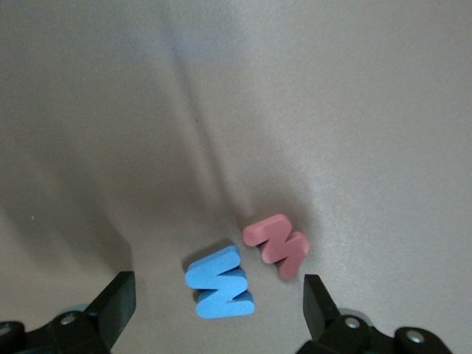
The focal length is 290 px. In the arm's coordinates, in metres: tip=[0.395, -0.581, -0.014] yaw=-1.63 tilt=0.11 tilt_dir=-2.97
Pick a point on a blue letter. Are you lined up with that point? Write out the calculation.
Blue letter: pixel (220, 285)
Where the gripper would land: (220, 288)
Offset right in the image ≈ 0.001 m
Offset up in the image ≈ 0.011 m
Image right, in the arm's axes = (cos(yaw), sin(yaw)) = (cos(-1.63), sin(-1.63)) = (-0.059, -0.998)
Image up, in the arm's axes = (-sin(yaw), cos(yaw)) = (0.998, -0.059)
Move = offset right · image right + offset up · image up = 0.001 · (-0.059, -0.998) + 0.011 · (0.998, -0.059) = (0.011, -0.002) m
Goal = tip + move = (0.395, -0.581) + (0.011, -0.002) = (0.406, -0.583) m
Length of the move = √(0.011² + (-0.002)²) = 0.011 m
Lined up (within 0.02 m)? 0.011 < 0.02, so yes
